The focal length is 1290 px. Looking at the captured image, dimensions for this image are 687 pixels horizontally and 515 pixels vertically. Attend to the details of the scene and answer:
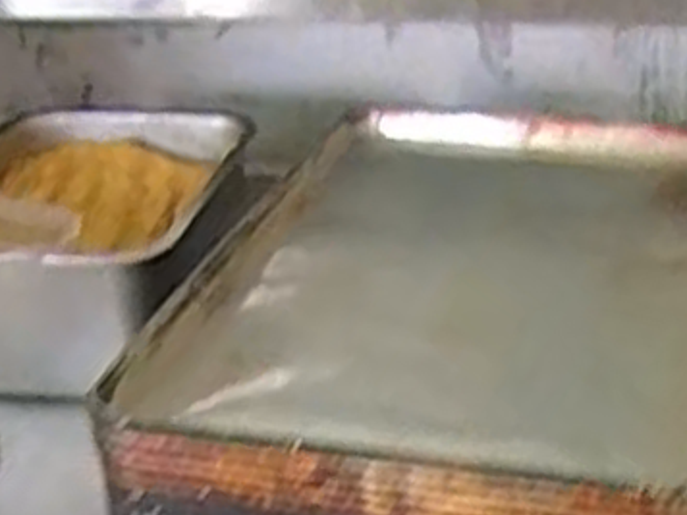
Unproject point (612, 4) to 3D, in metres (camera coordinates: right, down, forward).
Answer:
(0.256, -0.238, 1.235)

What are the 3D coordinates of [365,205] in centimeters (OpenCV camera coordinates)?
(2.2, -4.6, 118.8)

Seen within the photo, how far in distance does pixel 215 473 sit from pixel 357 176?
0.50 metres

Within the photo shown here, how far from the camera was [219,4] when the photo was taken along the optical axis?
156.8 cm

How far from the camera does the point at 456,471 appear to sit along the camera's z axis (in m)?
0.74

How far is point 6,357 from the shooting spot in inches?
45.14

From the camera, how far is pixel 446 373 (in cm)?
98.2

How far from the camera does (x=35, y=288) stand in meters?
1.09

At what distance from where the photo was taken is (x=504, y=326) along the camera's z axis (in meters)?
1.04

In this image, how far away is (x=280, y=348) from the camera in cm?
98.5

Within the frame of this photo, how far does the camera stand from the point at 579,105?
159.7 centimetres

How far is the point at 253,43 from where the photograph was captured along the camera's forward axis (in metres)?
1.62

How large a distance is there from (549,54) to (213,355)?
2.531ft

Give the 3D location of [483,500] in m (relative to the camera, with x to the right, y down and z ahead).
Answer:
(0.082, 0.142, 0.742)
